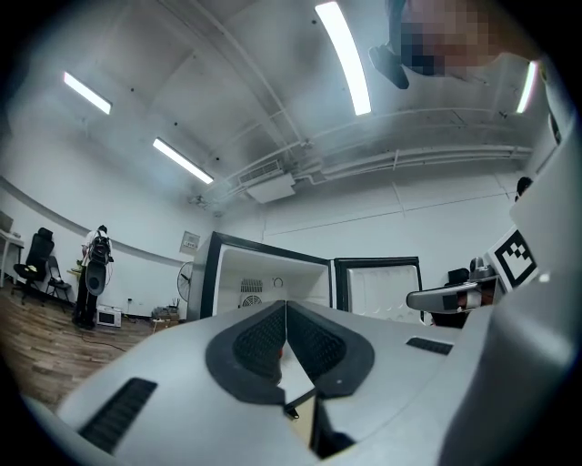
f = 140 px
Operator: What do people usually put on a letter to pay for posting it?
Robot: A postage stamp
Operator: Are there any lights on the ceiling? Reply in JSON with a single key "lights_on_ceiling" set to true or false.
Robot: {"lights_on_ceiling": true}
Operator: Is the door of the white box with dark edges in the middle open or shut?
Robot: Open
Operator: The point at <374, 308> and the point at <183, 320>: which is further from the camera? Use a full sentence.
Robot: Comparing how far the point at <374, 308> and the point at <183, 320> are from the camera, the farther is the point at <183, 320>.
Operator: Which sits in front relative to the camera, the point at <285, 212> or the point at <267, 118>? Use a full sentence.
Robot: Of the point at <285, 212> and the point at <267, 118>, the lower depth value goes to the point at <267, 118>.
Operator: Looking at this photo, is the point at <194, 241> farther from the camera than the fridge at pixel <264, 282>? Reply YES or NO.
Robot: YES.
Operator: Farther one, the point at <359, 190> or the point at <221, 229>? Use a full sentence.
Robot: Between the point at <359, 190> and the point at <221, 229>, the greater distance from the camera belongs to the point at <221, 229>.
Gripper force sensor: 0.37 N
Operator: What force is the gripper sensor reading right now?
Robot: 0.37 N
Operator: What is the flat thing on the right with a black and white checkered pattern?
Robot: A square printed marker
